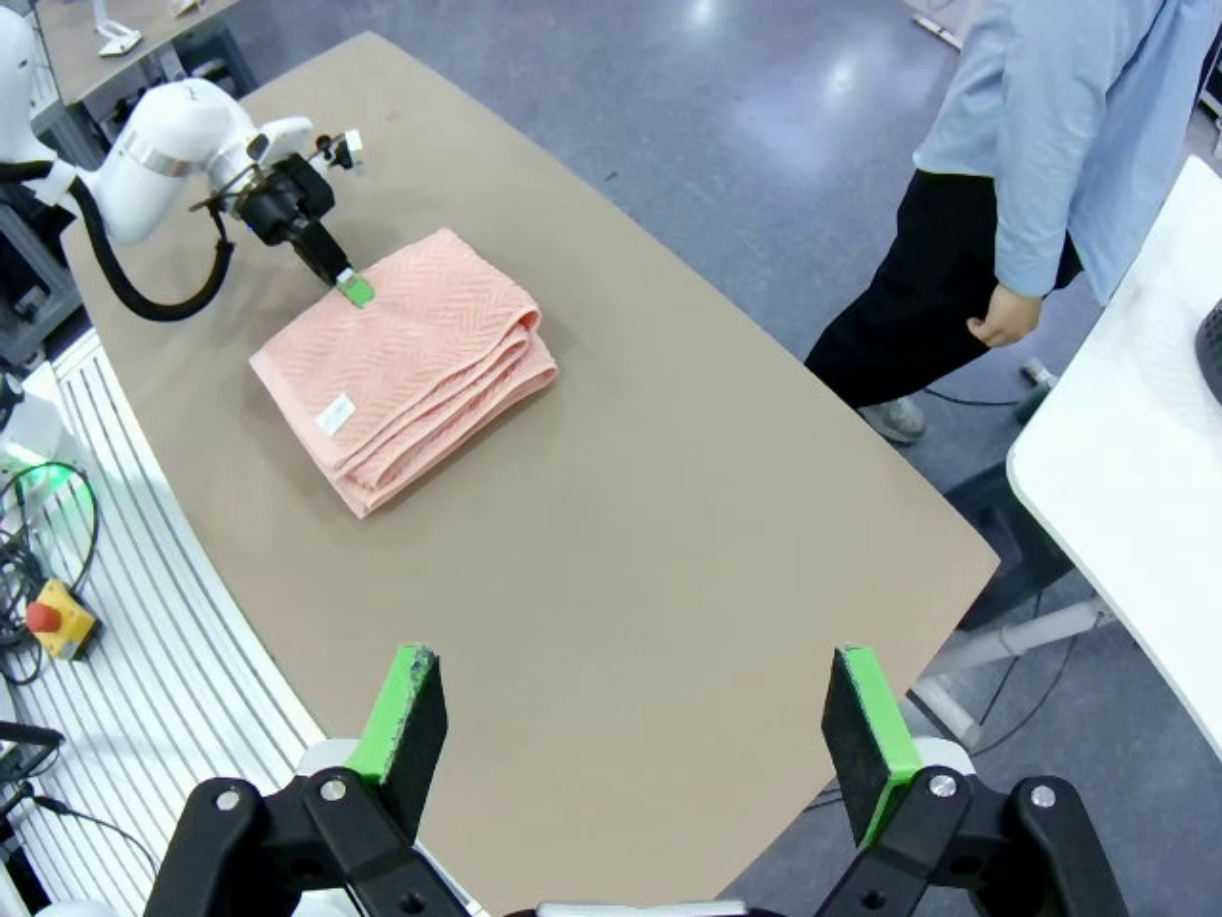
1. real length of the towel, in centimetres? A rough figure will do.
25
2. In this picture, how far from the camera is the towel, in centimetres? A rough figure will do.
62
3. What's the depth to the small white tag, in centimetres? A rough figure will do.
62
